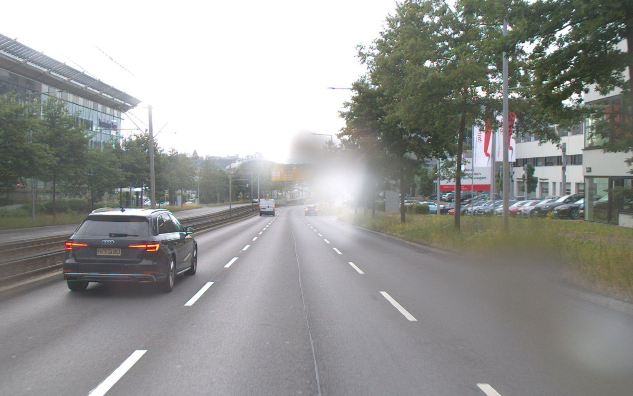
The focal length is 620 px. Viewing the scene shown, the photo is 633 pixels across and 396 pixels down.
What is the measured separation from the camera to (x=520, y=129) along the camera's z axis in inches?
938

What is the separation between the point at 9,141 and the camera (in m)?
49.2

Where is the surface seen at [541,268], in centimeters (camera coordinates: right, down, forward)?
(486, 145, 1346)

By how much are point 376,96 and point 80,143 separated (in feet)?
115

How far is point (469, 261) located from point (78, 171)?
49.2 metres

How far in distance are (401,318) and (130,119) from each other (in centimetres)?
3214

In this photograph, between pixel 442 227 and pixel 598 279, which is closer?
pixel 598 279

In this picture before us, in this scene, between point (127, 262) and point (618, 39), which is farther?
point (618, 39)

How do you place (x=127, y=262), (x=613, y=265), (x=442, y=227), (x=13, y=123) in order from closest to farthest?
1. (x=127, y=262)
2. (x=613, y=265)
3. (x=442, y=227)
4. (x=13, y=123)

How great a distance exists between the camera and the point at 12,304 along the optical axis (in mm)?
9269

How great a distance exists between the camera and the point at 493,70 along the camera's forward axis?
75.1ft

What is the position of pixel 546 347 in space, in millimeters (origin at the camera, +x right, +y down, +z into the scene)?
(2548, 1582, 6907)

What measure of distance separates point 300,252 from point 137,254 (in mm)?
11549

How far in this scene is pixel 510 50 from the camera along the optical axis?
13.3 meters

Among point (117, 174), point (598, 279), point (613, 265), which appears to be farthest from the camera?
point (117, 174)

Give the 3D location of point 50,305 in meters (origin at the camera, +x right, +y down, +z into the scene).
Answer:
(-4.04, 1.55, 9.35)

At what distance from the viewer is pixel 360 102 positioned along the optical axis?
1401 inches

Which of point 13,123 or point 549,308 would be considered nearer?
point 549,308

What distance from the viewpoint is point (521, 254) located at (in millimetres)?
15212

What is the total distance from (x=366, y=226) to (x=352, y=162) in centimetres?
833

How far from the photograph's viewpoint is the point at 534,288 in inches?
468

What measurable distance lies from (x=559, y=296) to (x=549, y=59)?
14.0 ft

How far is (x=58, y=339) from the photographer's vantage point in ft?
23.1
